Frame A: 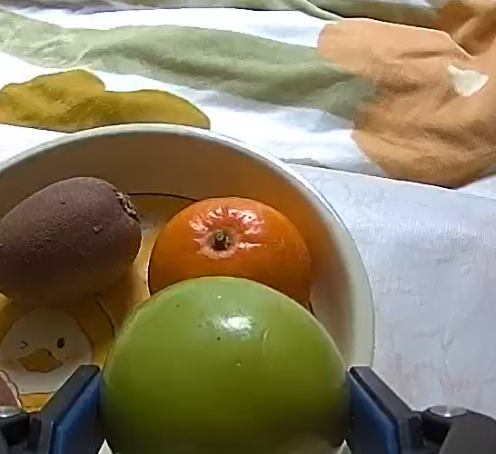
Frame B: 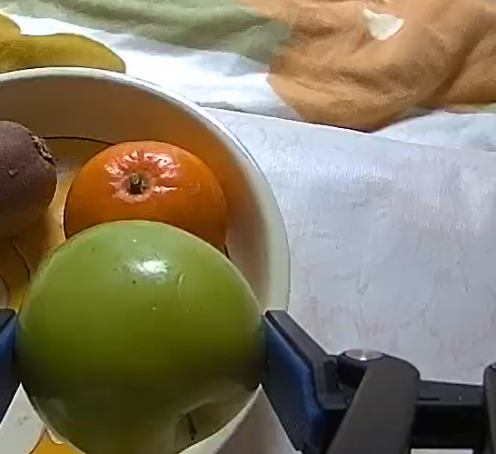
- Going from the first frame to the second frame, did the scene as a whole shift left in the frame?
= yes
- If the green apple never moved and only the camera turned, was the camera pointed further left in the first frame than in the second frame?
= yes
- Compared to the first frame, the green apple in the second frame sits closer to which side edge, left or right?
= left
